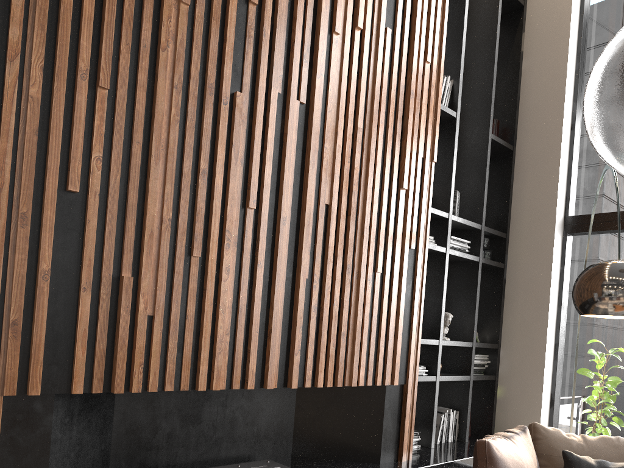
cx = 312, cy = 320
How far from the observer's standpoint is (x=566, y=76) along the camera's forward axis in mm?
4669

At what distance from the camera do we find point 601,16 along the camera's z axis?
4746 millimetres

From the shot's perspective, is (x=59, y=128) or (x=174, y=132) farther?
(x=174, y=132)

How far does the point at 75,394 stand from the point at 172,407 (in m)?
0.73

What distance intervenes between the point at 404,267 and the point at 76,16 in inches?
92.4

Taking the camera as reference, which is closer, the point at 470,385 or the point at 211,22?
the point at 211,22

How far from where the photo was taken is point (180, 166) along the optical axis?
8.30 feet

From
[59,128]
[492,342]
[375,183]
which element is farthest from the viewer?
[492,342]

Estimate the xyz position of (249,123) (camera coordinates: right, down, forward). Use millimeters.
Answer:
(-326, -1030, 2782)

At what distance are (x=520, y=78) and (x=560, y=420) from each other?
317cm

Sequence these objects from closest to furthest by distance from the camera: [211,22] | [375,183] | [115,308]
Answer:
[115,308] → [211,22] → [375,183]

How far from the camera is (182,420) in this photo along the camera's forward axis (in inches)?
122

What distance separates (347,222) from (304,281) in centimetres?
54

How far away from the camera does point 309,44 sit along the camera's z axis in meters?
3.02

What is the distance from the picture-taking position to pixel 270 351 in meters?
2.90

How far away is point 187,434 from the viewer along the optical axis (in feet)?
10.3

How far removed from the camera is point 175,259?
2522 mm

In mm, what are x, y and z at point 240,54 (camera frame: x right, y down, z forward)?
(-366, -1360, 2724)

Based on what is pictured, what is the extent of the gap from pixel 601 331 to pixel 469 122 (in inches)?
85.6

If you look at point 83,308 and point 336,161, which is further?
point 336,161

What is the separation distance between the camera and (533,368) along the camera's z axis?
4.72 m

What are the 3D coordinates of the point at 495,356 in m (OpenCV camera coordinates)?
(1.70, 0.33, 4.95)

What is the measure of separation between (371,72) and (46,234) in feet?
7.42
